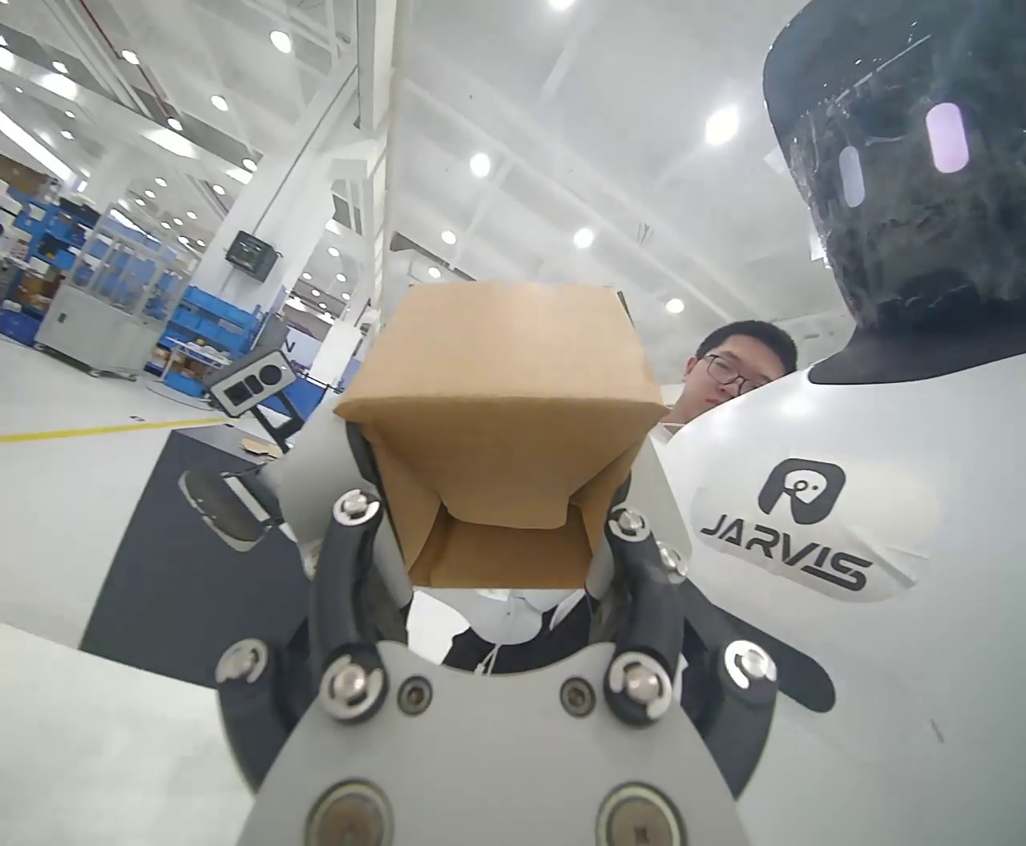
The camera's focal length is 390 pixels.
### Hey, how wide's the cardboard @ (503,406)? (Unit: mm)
It's about 73 mm across.

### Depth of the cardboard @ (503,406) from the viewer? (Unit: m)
About 0.092 m.

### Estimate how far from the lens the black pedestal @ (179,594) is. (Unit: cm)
92.5 cm.

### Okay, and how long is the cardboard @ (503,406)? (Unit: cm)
It comes to about 10.4 cm.

